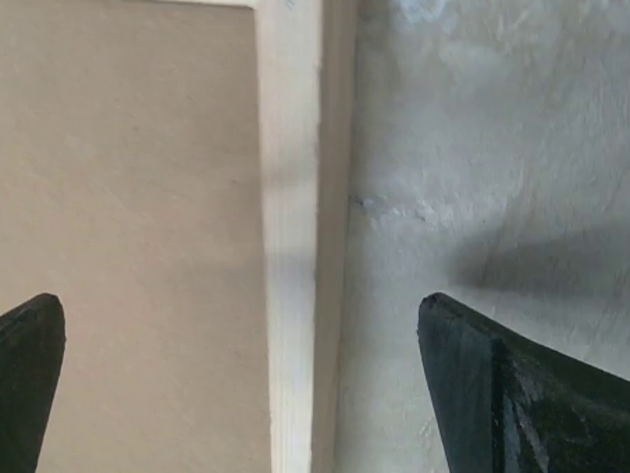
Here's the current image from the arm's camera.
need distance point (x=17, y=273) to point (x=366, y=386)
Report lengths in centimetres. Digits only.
14.8
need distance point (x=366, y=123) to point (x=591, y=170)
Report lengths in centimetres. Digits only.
5.0
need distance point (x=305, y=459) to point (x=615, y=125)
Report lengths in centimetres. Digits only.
13.2
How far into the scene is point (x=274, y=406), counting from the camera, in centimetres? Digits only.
18.2
